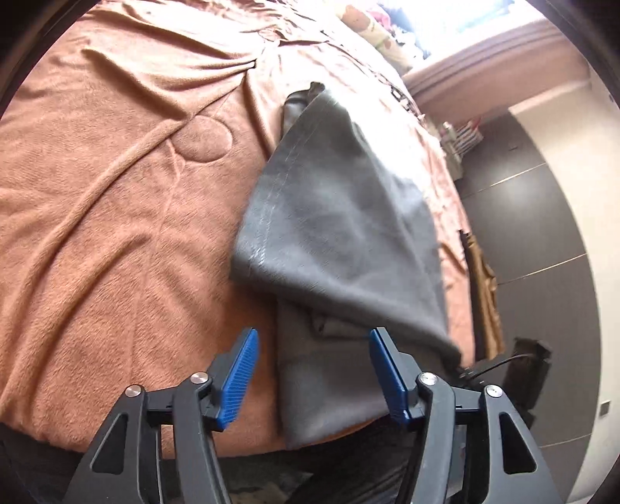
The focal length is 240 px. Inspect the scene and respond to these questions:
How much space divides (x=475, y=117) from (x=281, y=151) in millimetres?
2003

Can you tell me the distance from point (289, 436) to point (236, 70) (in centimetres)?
33.9

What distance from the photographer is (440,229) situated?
17.29 inches

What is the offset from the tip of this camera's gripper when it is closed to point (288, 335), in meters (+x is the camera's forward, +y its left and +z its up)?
(0.006, 0.013, -0.004)

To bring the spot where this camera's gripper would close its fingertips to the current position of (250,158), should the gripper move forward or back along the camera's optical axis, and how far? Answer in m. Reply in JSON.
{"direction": "forward", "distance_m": 0.043}

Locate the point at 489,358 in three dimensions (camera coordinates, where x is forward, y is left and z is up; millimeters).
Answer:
(445, -451, -225)

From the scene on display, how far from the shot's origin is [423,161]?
1.761 feet

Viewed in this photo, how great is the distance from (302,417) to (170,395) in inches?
3.22

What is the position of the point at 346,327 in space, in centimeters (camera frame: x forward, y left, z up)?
(13.9, -2.1, -3.5)

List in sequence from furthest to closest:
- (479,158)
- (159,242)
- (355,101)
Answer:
(479,158), (355,101), (159,242)

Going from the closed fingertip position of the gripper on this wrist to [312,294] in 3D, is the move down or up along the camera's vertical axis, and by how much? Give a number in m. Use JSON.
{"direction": "up", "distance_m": 0.021}

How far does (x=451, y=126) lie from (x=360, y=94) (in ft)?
4.227

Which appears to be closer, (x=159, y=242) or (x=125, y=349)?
(x=125, y=349)

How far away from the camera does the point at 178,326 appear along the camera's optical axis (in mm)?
107

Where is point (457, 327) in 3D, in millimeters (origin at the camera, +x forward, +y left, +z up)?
(372, -269, -106)

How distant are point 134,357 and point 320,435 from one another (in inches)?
4.34

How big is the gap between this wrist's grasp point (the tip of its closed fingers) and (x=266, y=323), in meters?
0.029

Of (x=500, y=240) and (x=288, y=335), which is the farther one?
(x=500, y=240)

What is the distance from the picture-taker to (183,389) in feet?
0.212

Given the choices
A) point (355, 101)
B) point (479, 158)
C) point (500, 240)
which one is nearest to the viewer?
point (355, 101)

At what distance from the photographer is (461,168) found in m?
1.454

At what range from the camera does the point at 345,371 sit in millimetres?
142

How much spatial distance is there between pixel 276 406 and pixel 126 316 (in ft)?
0.330

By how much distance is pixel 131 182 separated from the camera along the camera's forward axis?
10.7 cm

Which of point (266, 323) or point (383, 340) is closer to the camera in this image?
point (383, 340)

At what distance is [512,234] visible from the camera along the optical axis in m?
1.104

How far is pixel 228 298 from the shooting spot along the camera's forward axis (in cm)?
13.0
